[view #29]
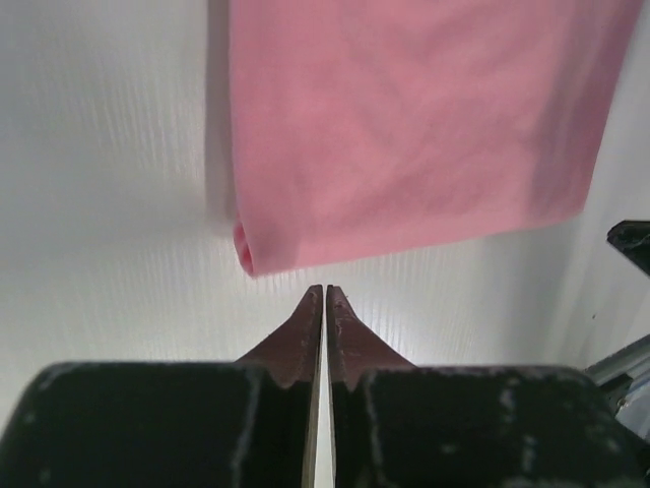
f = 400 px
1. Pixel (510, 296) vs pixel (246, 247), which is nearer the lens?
Pixel (246, 247)
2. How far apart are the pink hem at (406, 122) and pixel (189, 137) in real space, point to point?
4 in
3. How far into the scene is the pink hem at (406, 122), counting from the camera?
7 in
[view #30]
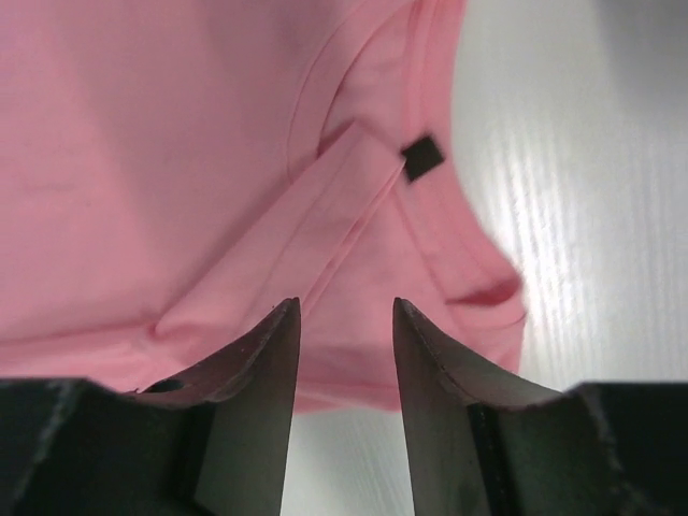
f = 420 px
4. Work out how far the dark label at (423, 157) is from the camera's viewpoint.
8 in
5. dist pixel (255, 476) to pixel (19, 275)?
11 in
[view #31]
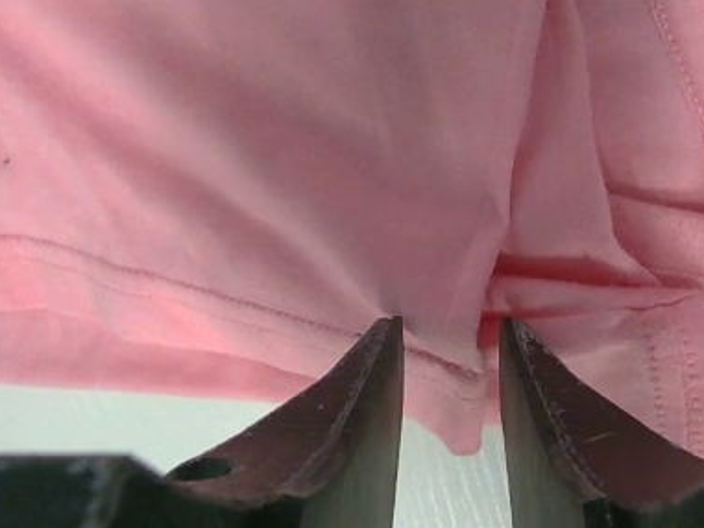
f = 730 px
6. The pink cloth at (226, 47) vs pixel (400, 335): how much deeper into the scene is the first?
1 in
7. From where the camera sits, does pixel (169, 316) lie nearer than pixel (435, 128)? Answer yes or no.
No
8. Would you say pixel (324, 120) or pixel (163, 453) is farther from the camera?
Pixel (163, 453)
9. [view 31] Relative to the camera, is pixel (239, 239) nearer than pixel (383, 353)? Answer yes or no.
No
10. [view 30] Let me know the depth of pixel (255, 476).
3 in
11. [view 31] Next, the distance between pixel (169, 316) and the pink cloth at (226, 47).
3 in
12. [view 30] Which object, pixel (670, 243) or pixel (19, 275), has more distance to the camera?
Pixel (19, 275)
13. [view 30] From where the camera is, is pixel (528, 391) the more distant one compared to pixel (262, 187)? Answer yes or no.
No
